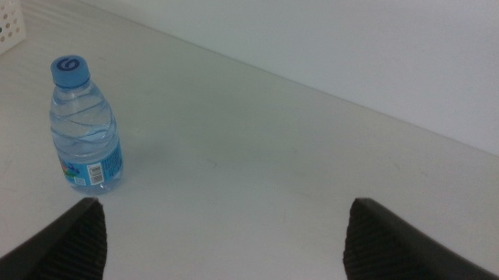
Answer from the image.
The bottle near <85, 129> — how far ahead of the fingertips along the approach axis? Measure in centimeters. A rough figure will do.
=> 27 centimeters ahead.
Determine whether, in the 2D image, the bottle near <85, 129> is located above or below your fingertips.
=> The bottle near <85, 129> appears above the fingertips in the 2D image.
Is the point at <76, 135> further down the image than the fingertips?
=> Nope.
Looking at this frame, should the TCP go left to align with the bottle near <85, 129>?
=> yep
